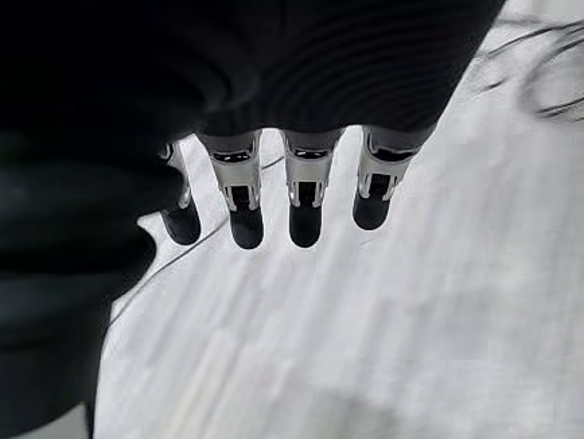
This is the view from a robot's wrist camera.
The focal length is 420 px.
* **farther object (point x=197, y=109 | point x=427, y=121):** point x=427, y=121
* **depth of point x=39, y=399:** 0.060 m
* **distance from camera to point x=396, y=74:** 0.083 m
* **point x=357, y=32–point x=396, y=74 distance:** 0.014 m
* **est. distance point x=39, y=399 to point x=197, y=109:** 0.049 m
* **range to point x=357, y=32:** 0.073 m
